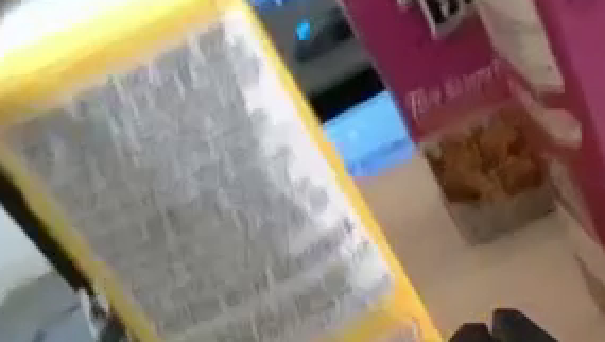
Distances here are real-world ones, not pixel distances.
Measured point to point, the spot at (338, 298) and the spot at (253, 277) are 1.4 cm apart.
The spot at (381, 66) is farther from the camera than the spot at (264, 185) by 10.5 cm.
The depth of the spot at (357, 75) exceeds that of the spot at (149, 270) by 71.1 cm.
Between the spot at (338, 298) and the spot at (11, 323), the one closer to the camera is the spot at (338, 298).
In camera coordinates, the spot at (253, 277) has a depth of 10.6 cm.
